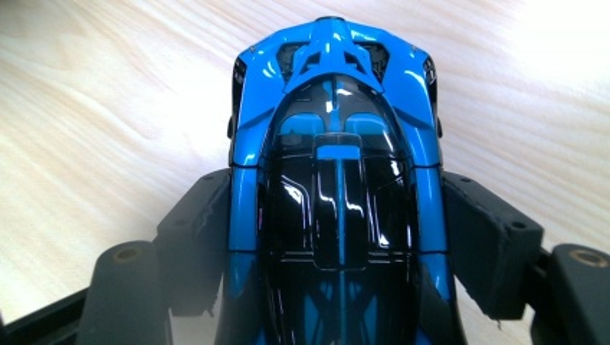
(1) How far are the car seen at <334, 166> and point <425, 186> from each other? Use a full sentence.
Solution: In the real scene, the car seen at <334, 166> and point <425, 186> are separated by 0.9 inches, point to point.
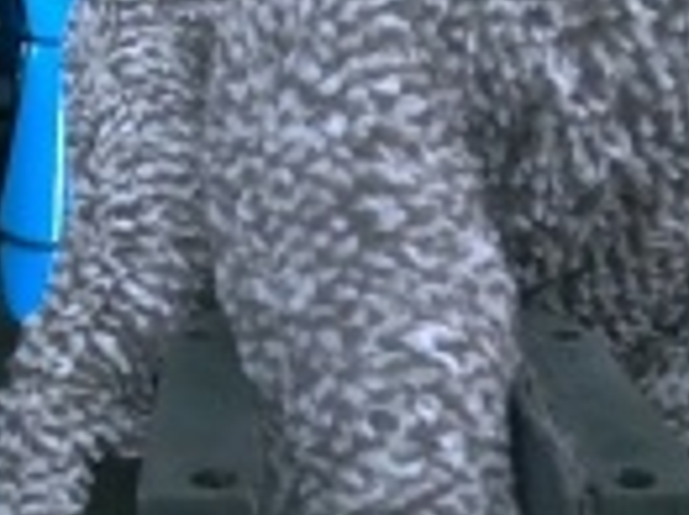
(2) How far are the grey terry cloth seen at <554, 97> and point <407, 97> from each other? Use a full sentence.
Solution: In the real scene, the grey terry cloth seen at <554, 97> and point <407, 97> are separated by 0.4 inches, point to point.
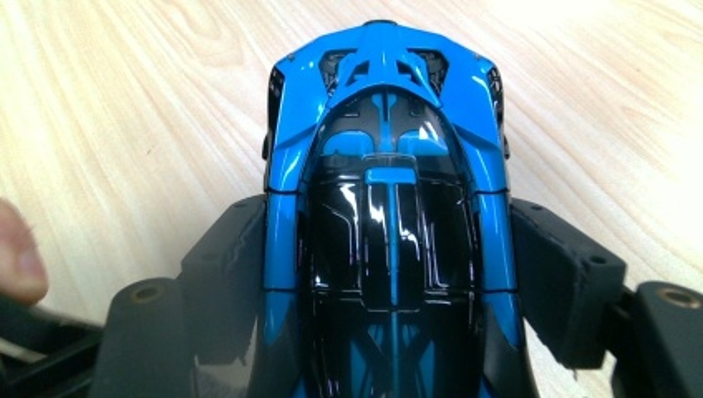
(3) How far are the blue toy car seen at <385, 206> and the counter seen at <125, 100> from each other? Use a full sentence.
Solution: In the real scene, the blue toy car seen at <385, 206> and the counter seen at <125, 100> are separated by 9.1 inches, point to point.
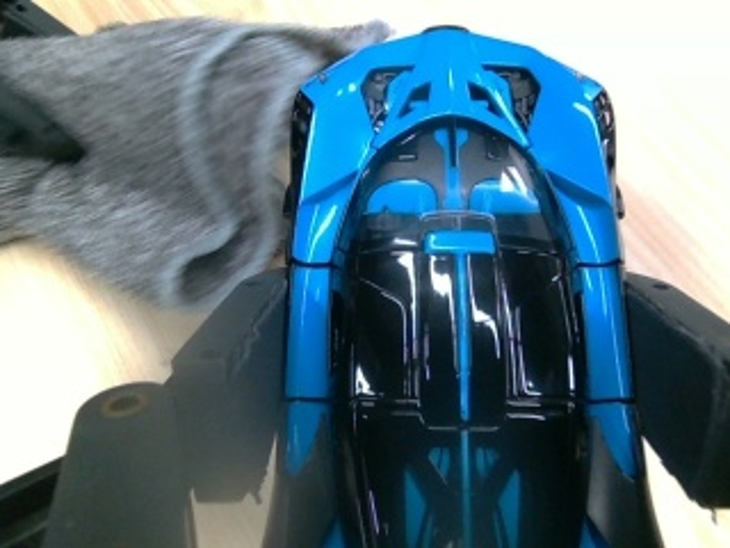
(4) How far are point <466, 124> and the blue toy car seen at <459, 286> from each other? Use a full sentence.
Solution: In the real scene, point <466, 124> and the blue toy car seen at <459, 286> are separated by 1.2 inches, point to point.
